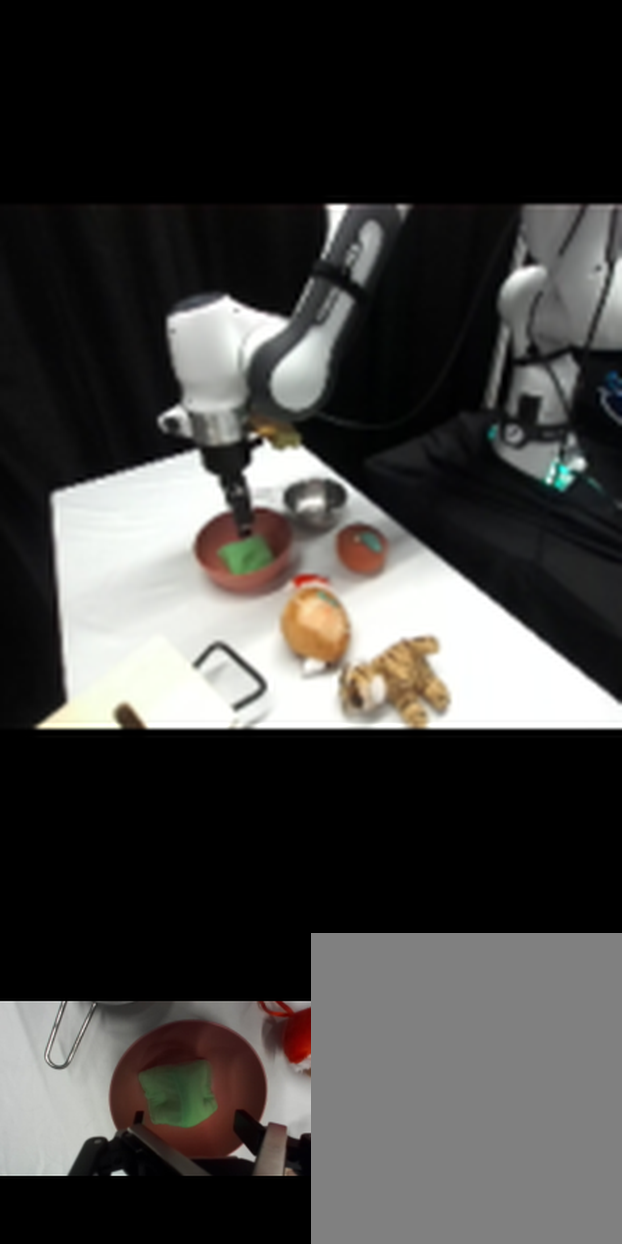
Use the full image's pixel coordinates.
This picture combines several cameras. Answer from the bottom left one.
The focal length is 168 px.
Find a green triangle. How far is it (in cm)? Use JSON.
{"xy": [179, 1094], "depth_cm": 20.5}
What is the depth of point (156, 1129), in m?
0.233
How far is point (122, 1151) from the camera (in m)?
0.102
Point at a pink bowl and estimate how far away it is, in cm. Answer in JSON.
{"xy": [239, 1061], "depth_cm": 19.5}
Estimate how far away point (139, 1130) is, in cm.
10.3
